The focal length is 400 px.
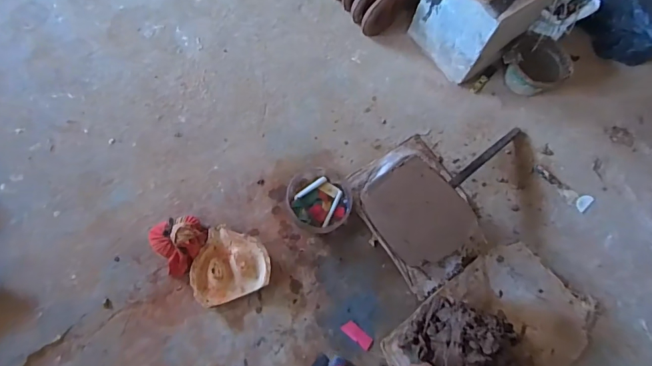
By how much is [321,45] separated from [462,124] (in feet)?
2.284

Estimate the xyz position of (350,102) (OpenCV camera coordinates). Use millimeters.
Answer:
(102, -352, 1719)

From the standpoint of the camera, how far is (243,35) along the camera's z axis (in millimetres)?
1725

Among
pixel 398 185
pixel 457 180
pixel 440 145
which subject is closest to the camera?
pixel 398 185

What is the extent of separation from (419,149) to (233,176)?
0.751 meters

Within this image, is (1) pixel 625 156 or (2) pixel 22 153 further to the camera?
(1) pixel 625 156

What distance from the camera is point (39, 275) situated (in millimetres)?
1347

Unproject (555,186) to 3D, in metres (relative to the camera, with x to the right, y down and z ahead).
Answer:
(0.889, 0.006, 1.652)

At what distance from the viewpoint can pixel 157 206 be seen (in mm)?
1464

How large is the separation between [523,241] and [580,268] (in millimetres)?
196

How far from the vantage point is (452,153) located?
1.673 metres

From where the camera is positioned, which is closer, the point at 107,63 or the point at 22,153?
the point at 22,153

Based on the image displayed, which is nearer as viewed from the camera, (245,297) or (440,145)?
(245,297)

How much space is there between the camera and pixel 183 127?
1573 mm

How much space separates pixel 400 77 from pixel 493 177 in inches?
21.95

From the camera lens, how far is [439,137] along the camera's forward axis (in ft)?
5.550

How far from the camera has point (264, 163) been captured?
5.173 ft

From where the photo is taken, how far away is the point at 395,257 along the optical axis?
4.907ft

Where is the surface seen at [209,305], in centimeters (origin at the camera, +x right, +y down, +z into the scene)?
(-39.4, 40.9, 135.5)

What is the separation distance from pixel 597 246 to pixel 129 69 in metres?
1.942

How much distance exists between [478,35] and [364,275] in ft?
3.285

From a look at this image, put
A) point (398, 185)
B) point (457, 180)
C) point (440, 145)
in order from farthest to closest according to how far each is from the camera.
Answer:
point (440, 145)
point (457, 180)
point (398, 185)

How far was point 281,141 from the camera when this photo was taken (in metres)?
1.621
